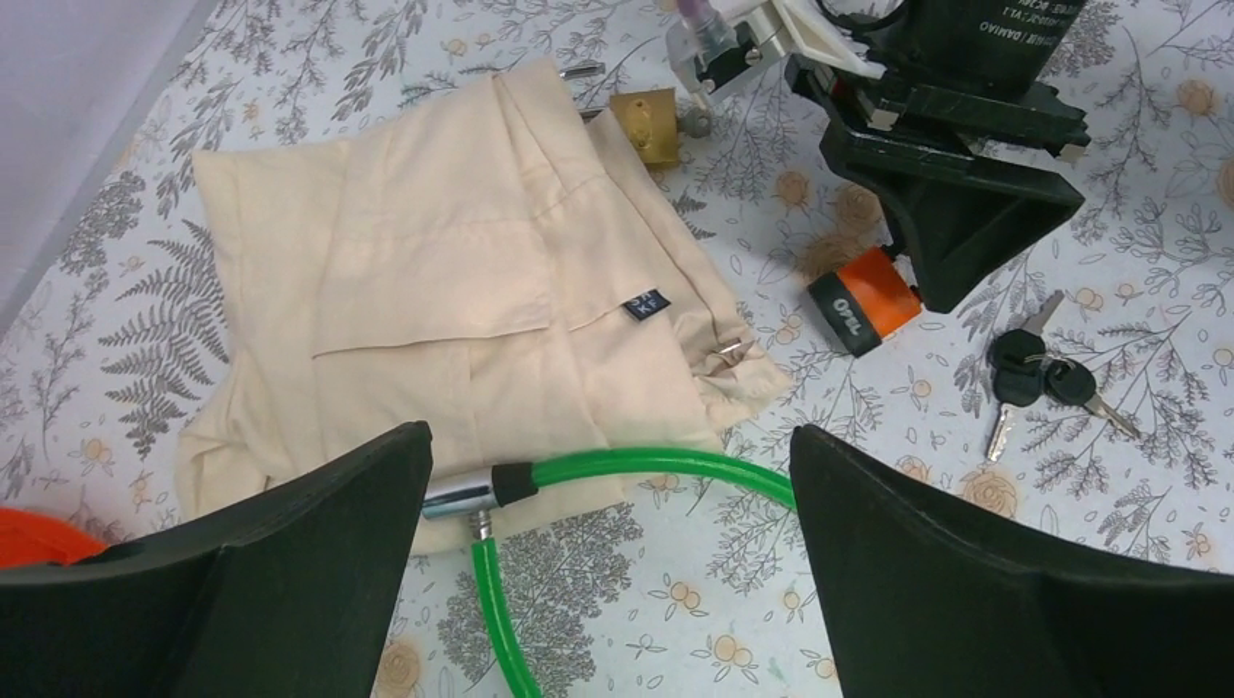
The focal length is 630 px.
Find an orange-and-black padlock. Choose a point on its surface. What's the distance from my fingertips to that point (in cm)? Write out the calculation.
Where the fingertips would meet: at (610, 434), depth ~ 14.9 cm
Orange-and-black padlock: at (863, 297), depth ~ 31.8 cm
Ahead = object depth - fingertip depth = 31.8 - 14.9 = 16.9 cm
Right of the fingertips ~ 12.6 cm
Down from the fingertips ~ -4.8 cm
Straight-line distance = sqrt(ahead**2 + right**2 + down**2) = sqrt(16.9**2 + 12.6**2 + (-4.8)**2) = 21.6 cm
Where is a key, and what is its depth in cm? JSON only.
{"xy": [1068, 377], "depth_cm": 31.9}
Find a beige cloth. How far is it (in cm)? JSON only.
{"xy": [438, 246], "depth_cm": 32.4}
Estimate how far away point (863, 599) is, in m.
0.106
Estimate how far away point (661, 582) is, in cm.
33.6
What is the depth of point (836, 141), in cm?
22.7
